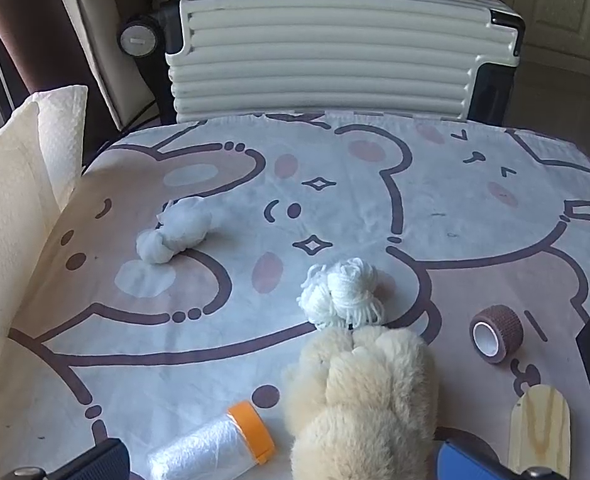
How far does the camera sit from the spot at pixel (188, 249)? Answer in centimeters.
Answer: about 46.2 cm
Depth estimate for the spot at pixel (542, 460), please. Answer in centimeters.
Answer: about 27.5 cm
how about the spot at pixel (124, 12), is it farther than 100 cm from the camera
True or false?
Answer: false
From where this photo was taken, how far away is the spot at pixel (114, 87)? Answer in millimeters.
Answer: about 597 mm
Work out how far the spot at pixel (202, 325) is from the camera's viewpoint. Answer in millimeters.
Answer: about 394 mm
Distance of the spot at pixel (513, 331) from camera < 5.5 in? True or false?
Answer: false
